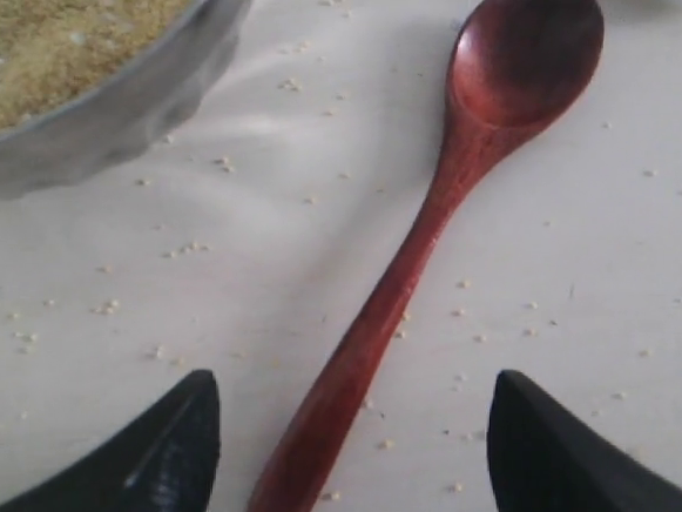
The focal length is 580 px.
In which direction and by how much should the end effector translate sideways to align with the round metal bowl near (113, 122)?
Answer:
Left 0.050m.
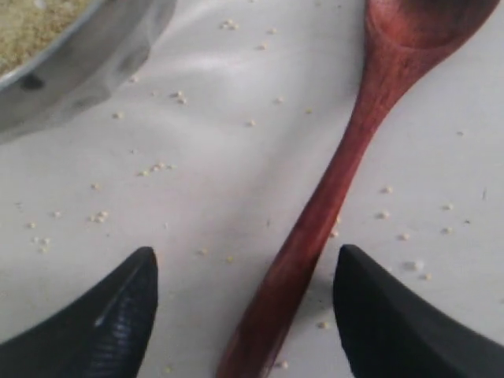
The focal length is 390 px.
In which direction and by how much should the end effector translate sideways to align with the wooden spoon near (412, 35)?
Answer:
Right 0.053m.
